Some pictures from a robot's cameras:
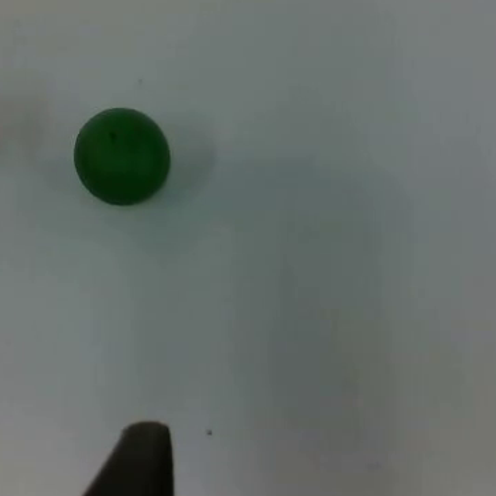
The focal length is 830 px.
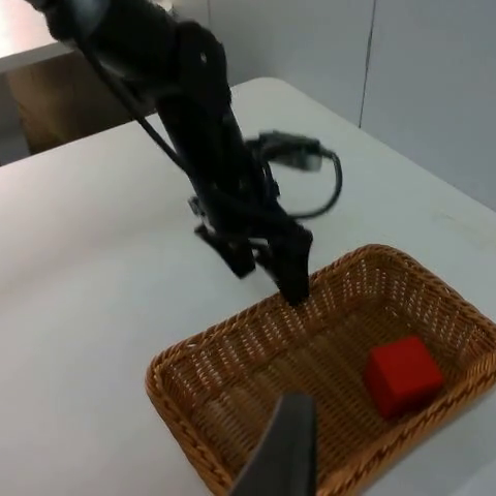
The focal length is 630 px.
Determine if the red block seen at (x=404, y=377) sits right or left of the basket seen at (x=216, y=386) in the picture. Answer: Right.
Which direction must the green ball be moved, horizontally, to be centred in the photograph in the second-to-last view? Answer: Right.
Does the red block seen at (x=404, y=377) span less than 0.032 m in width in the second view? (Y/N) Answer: N.
